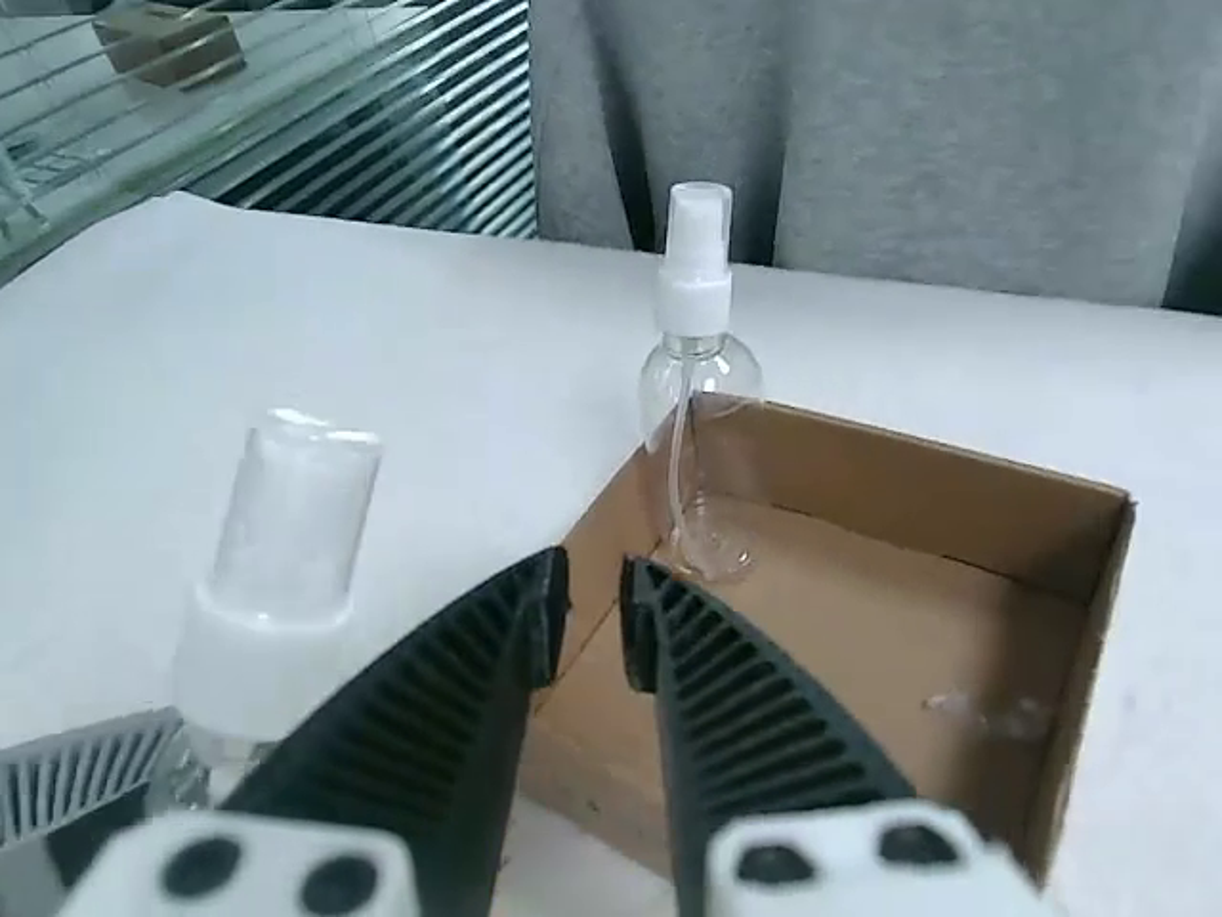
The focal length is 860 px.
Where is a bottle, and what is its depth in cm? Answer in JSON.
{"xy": [701, 373], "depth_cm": 28.6}
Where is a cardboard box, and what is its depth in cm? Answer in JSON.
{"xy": [923, 572], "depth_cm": 32.6}
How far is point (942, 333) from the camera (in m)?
0.434
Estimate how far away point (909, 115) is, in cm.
40.8
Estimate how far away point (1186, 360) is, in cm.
39.8
